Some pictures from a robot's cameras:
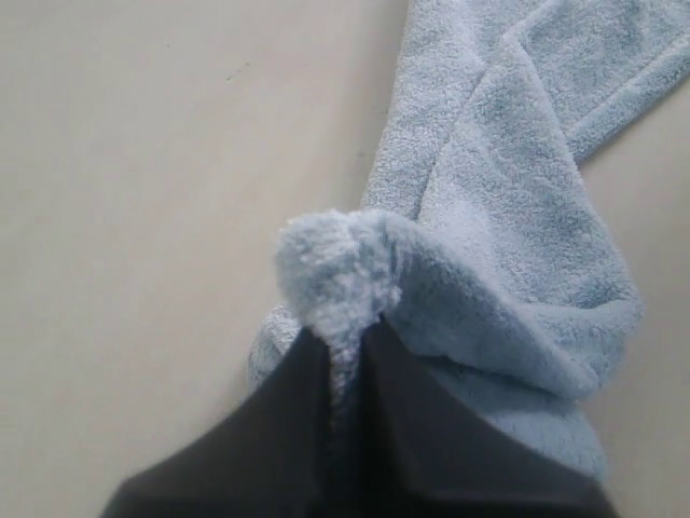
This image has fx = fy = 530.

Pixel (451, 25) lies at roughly 37.1 cm from the camera.
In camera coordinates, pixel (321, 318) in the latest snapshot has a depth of 11.1 cm.
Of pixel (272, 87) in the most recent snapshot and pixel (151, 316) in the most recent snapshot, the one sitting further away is pixel (272, 87) in the most recent snapshot.
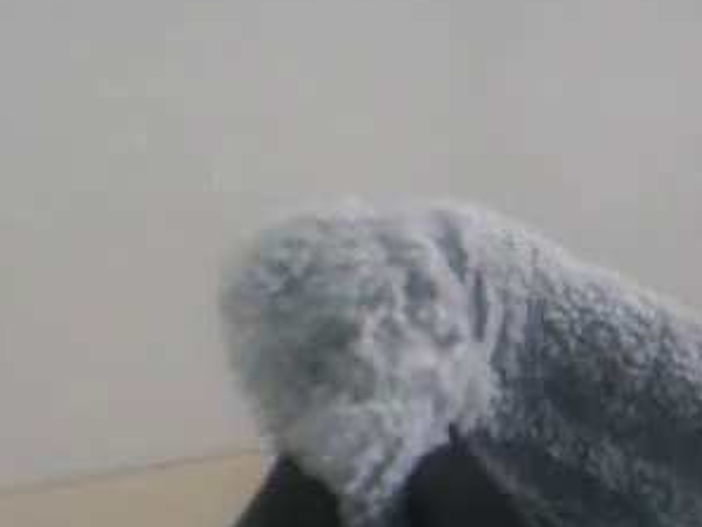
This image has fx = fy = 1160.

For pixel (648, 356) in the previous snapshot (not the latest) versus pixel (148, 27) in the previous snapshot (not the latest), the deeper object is pixel (148, 27) in the previous snapshot (not the latest).
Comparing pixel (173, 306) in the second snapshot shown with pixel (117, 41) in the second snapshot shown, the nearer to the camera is pixel (117, 41) in the second snapshot shown.
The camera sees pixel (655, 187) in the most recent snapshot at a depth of 61.9 cm.
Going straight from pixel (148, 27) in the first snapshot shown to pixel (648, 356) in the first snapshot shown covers 42.0 cm.
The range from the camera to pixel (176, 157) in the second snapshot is 55.7 cm.
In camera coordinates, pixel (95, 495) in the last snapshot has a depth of 63.3 cm.
